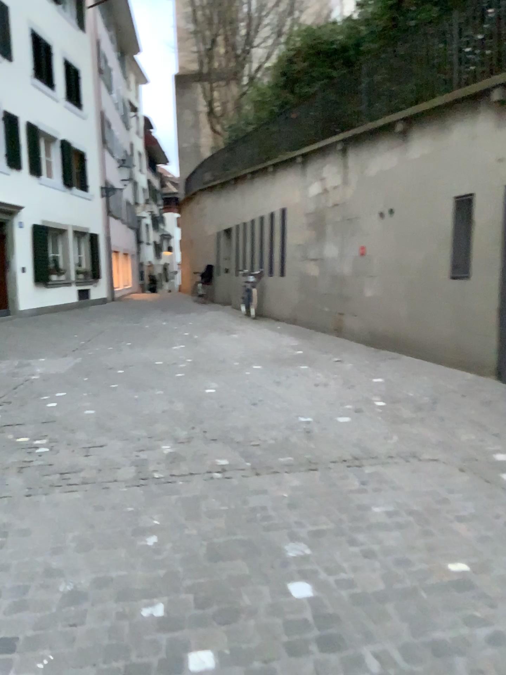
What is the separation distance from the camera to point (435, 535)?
264 cm

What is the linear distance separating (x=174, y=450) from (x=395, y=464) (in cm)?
160

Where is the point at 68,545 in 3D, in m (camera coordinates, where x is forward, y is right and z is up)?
(2.76, -0.91, -1.07)

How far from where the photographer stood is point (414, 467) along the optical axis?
11.7ft

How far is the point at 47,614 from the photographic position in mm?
2195

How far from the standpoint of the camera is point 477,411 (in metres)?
4.79

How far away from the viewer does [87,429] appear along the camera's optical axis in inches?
189

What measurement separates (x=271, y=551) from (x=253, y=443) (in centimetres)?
167

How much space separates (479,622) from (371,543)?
0.65 meters

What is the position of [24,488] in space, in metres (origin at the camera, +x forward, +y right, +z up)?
(3.58, -1.47, -1.01)

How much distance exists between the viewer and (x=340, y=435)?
433 cm

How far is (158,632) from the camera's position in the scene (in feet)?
6.71

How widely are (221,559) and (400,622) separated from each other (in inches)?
33.3

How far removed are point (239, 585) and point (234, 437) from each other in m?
2.08

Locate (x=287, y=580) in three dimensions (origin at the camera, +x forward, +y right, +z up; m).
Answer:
(2.33, 0.15, -1.05)

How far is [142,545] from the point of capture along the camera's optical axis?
2.70 meters

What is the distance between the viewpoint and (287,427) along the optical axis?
460cm
